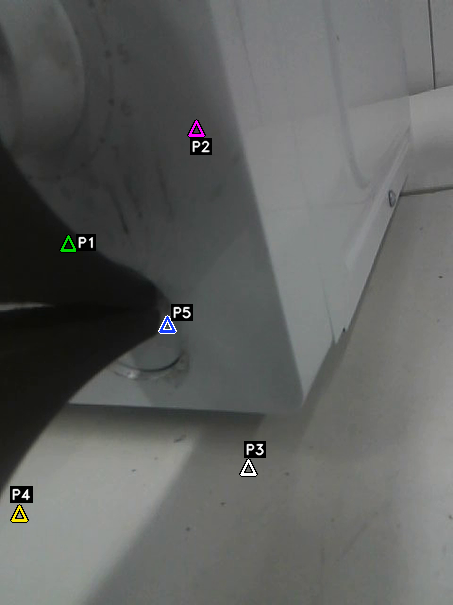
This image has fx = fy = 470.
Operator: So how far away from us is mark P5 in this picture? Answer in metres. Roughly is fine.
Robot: 0.12
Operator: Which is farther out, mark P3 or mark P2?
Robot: mark P3
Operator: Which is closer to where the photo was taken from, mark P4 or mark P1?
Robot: mark P1
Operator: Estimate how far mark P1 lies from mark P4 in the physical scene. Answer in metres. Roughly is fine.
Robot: 0.10
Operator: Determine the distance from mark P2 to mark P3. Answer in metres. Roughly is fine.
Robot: 0.09
